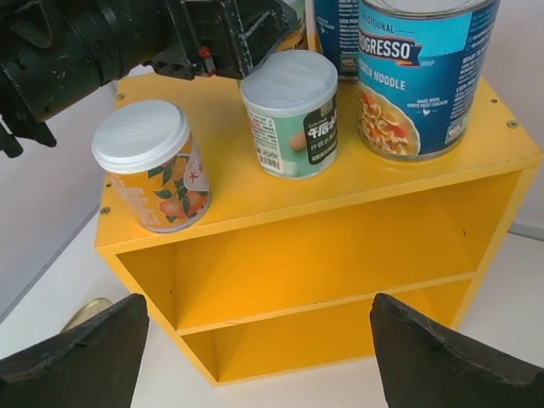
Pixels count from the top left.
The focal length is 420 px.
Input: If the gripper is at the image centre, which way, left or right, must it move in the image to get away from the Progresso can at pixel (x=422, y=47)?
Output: left
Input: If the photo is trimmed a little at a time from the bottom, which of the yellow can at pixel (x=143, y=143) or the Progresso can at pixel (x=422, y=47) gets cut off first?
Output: the yellow can
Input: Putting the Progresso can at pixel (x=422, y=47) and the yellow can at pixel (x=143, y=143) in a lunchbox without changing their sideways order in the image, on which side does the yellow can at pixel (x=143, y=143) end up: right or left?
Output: left
